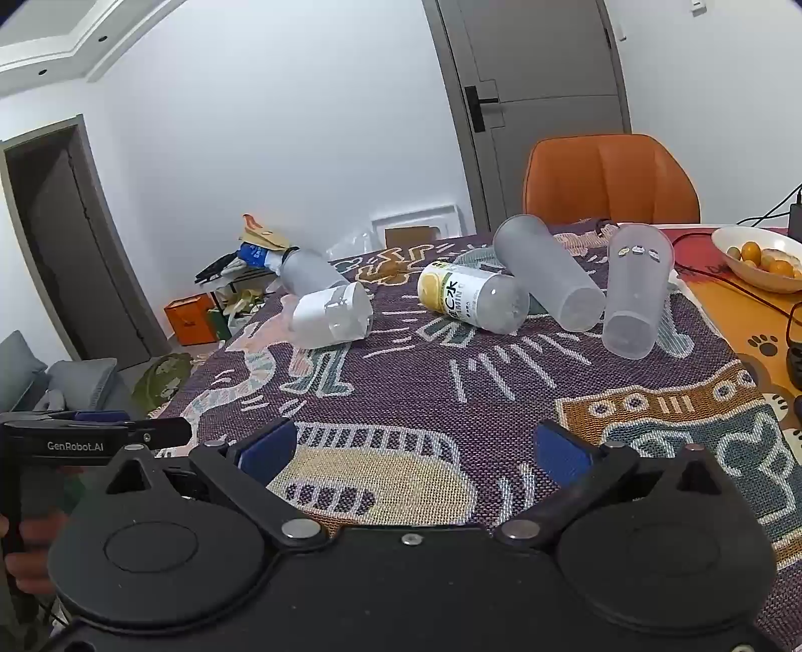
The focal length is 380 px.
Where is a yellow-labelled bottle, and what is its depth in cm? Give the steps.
Location: (471, 296)
Edges: (465, 322), (481, 269)
Apparent size = √((481 - 465)² + (322 - 269)²) = 55 px
Physical size ≈ 5.9 cm
Distance = focal length · physical size / apparent size = 380 · 5.9 / 55 = 40.8 cm
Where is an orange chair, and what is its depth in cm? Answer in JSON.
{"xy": [609, 178], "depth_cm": 79.5}
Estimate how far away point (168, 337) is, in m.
2.49
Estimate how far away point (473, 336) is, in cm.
40.6
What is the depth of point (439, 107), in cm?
155.5
